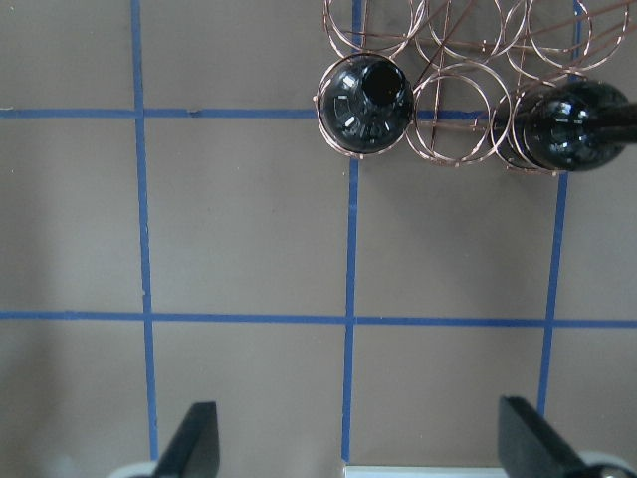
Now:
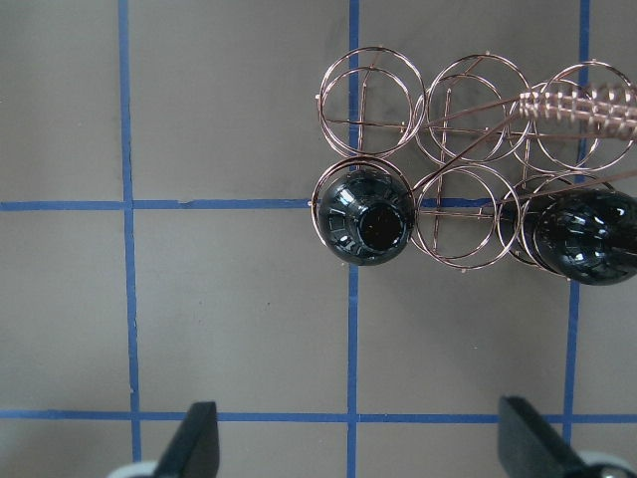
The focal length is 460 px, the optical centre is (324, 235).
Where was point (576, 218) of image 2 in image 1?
[562, 105]
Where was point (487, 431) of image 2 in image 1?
[474, 334]
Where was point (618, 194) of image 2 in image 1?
[603, 83]
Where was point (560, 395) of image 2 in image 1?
[544, 300]
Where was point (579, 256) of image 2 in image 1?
[564, 144]
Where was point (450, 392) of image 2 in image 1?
[441, 296]
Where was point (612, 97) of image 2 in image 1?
out of view
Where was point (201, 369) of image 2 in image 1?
[209, 273]
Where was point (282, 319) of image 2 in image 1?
[285, 225]
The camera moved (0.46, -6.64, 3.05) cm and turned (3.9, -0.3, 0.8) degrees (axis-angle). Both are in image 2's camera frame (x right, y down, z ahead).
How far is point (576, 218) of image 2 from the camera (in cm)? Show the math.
Match in image 1: (562, 105)
Lens distortion: small
With the camera's turn undone = (562, 105) rotated by (-3.9, 0.3, -0.8) degrees = (559, 135)
Shift in y = 135 - 218 = -83 px
Pixels from centre = 135 - 235 = -100 px
Depth = (focal length * move down - pixels from centre * move ahead) / shift = (460 * (-6.64) - (-100) * 3.05) / (-83) = (-3054.4 - (-305)) / (-83) = -2749.4 / (-83) = 33.1 cm
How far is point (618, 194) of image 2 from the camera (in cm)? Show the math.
Match in image 1: (603, 83)
Lens distortion: small
With the camera's turn undone = (603, 83) rotated by (-3.9, 0.3, -0.8) degrees = (599, 113)
Shift in y = 113 - 194 = -81 px
Pixels from centre = 113 - 235 = -122 px
Depth = (focal length * move down - pixels from centre * move ahead) / shift = (460 * (-6.64) - (-122) * 3.05) / (-81) = (-3054.4 - (-372.1)) / (-81) = -2682.3 / (-81) = 33.1 cm
